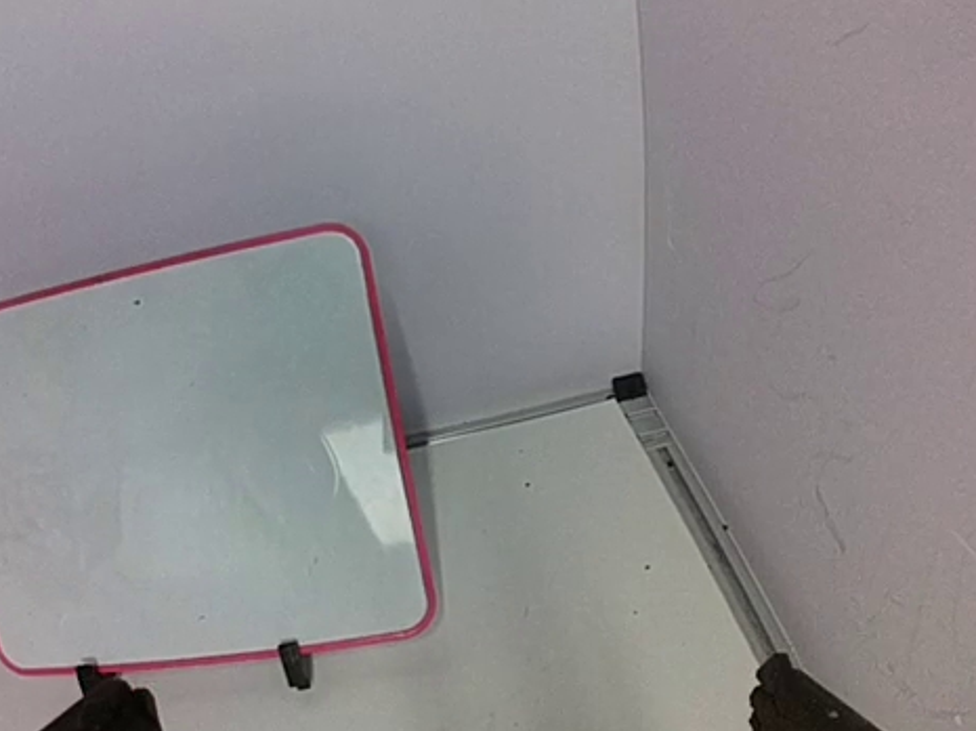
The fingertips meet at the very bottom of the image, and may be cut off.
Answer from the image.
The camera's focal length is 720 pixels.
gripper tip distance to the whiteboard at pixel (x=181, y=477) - 16.0 inches
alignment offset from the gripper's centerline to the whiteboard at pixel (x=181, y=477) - left 7.1 inches and down 7.3 inches
